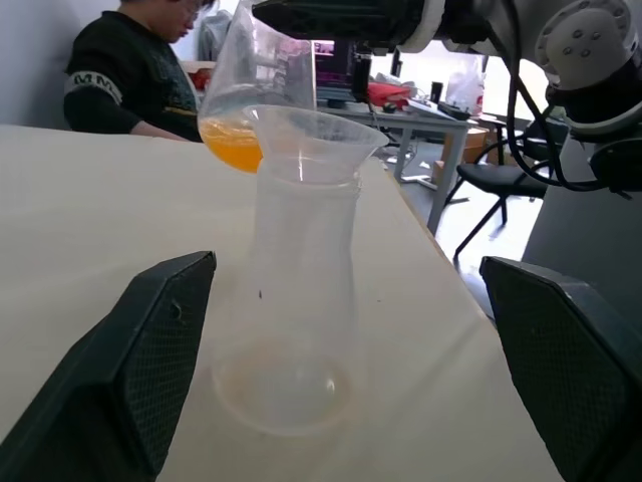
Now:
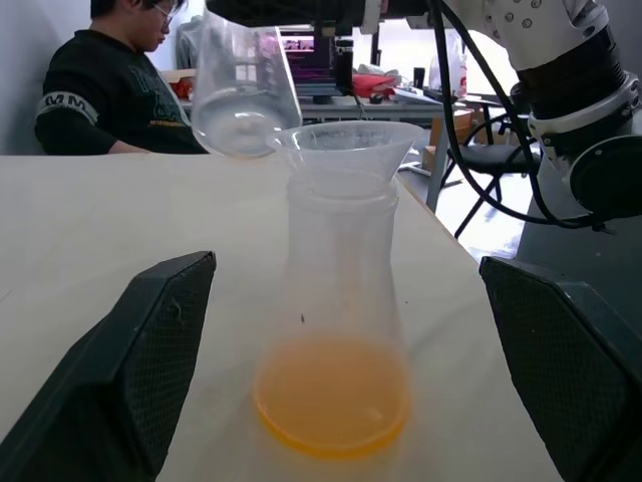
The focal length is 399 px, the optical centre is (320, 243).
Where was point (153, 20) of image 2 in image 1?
[178, 13]
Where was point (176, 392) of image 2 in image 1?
on the gripper
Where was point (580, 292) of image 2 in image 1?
on the gripper
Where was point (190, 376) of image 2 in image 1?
on the gripper
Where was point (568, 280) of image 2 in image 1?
on the gripper
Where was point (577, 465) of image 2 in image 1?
on the gripper
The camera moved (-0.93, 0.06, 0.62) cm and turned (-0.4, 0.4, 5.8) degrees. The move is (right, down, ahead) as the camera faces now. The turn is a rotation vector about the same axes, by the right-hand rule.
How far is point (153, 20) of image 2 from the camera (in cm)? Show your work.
Match in image 1: (178, 13)
Lens distortion: small
Corrected for the turn = (178, 13) rotated by (0.4, -0.4, -5.8) degrees = (151, 24)
Parallax in y = 24 - 20 = 4 px, too small to triangulate
Estimated depth ~ 93.9 cm
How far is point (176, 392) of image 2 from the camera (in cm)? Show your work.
Match in image 1: it moves with the camera, so can't triangulate
Estimated depth ~ 7.4 cm
